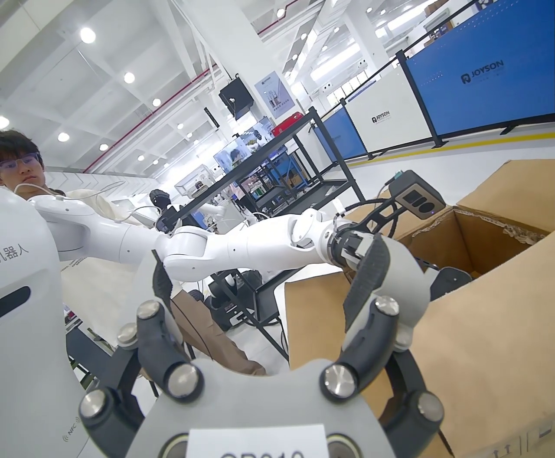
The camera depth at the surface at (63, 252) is 40 centimetres.
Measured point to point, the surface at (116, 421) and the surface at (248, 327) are 163 centimetres apart.
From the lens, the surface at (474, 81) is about 176 centimetres away.
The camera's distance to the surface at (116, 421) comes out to 6 centimetres.
